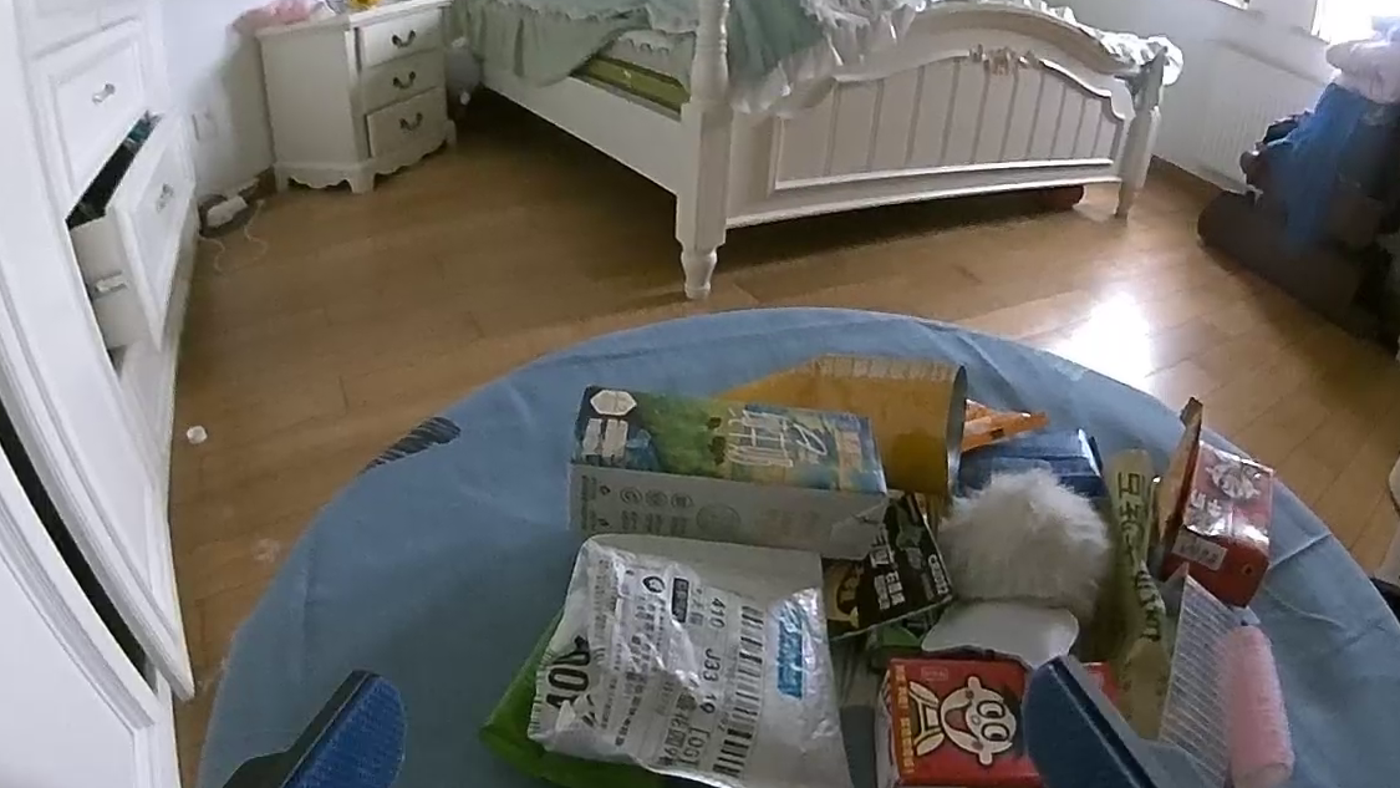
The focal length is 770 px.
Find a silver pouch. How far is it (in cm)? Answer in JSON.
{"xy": [701, 687], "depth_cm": 22.0}
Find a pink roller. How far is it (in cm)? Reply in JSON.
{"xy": [1257, 718], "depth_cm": 22.2}
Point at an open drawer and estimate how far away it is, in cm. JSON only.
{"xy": [122, 239], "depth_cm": 81.4}
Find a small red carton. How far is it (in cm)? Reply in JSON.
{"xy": [962, 743], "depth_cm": 20.8}
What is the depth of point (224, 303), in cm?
169.6
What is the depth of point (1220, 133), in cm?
282.8
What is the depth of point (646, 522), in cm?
27.0
